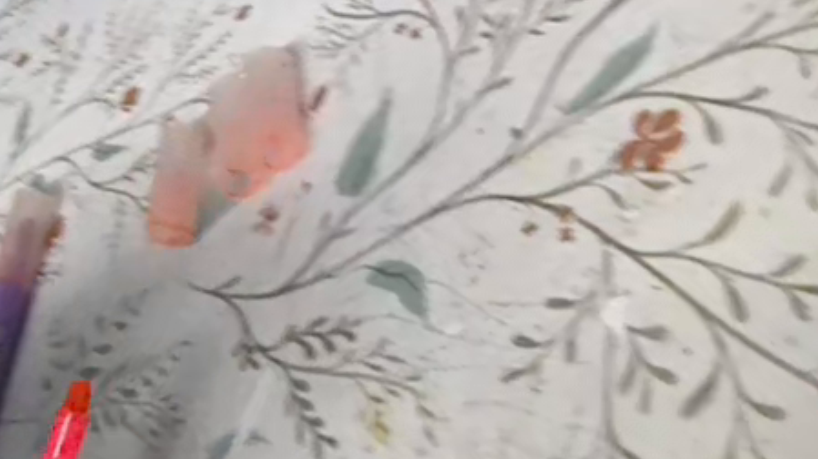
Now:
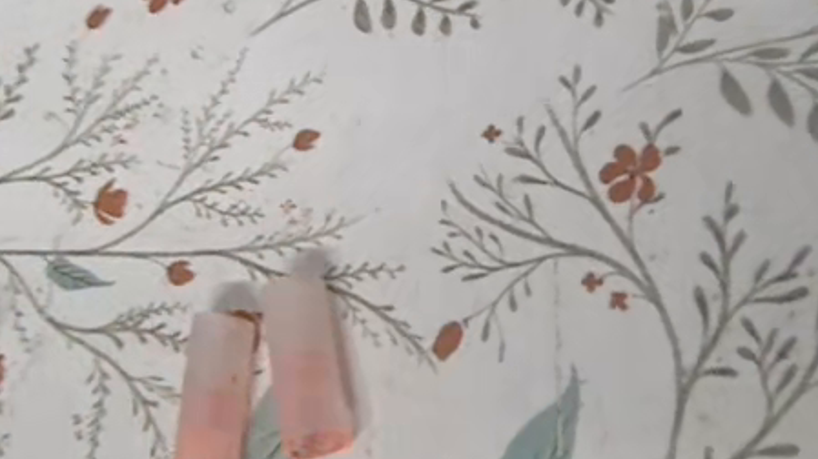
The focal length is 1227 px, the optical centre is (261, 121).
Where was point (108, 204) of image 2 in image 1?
[129, 99]
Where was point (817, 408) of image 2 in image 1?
[522, 50]
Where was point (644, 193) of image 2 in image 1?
out of view
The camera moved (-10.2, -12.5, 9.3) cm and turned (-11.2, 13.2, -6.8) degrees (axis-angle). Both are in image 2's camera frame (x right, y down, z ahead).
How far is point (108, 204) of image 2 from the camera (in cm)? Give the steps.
In image 1: (129, 99)
Lens distortion: small
Corrected for the turn = (129, 99) rotated by (11.2, -13.2, 6.8) degrees = (-158, -188)
Parallax in y = -188 - 204 = -392 px
Pixels from centre = -188 - 121 = -309 px
Depth = (focal length * move down - pixels from centre * move ahead) / parallax = (1227 * (-12.5) - (-309) * 9.3) / (-392) = (-15337.5 - (-2873.7)) / (-392) = -12463.8 / (-392) = 31.8 cm
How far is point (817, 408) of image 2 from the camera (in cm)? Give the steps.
In image 1: (522, 50)
Lens distortion: small, but non-square pixels can throw off triangulation
Depth by eye: about 22.3 cm
